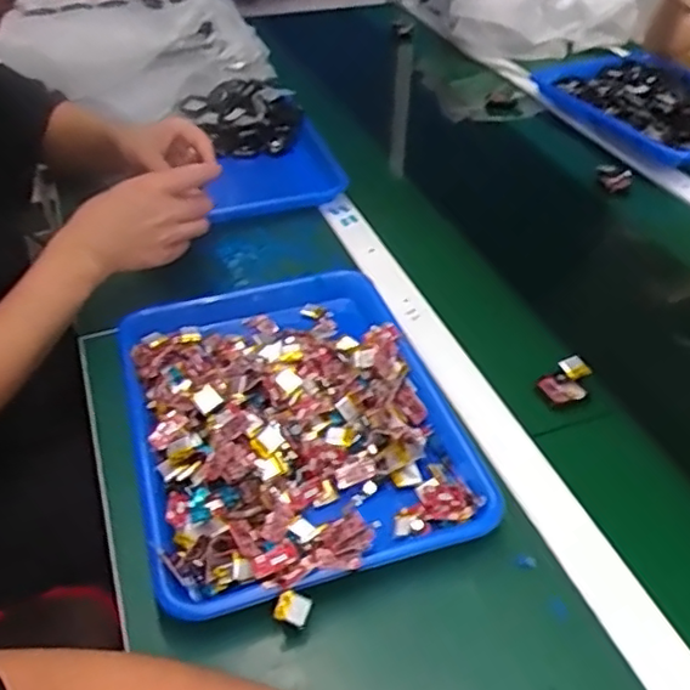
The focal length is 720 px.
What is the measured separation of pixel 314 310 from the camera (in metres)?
0.708

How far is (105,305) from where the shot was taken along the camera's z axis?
26.68 inches

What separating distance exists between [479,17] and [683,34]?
32.1 cm

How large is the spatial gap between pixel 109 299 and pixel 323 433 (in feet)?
0.852

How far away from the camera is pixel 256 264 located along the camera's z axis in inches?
30.72

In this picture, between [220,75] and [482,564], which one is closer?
[482,564]

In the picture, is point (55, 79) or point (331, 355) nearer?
point (331, 355)

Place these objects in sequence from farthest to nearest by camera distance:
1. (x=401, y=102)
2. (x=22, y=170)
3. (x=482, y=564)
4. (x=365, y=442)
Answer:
(x=401, y=102)
(x=22, y=170)
(x=365, y=442)
(x=482, y=564)

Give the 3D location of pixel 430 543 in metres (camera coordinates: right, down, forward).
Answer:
(0.058, 0.135, 0.492)

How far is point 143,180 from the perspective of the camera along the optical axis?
2.078ft

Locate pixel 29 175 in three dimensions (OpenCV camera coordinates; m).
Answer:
(-0.390, -0.210, 0.893)

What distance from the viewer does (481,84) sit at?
1.235 m

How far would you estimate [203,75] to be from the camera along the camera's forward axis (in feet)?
3.380

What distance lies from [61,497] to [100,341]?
0.574 ft

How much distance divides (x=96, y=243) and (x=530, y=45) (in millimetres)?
865

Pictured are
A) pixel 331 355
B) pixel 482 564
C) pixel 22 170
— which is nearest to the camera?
pixel 482 564

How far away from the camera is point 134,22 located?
1041 millimetres

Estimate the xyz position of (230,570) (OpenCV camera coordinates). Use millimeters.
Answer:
(-78, 153, 490)

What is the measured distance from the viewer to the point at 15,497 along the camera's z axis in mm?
733

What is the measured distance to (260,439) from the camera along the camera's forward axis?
1.758 feet

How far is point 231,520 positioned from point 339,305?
10.71 inches

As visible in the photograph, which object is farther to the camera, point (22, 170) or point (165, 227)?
point (22, 170)

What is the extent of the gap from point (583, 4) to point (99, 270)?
3.162 feet
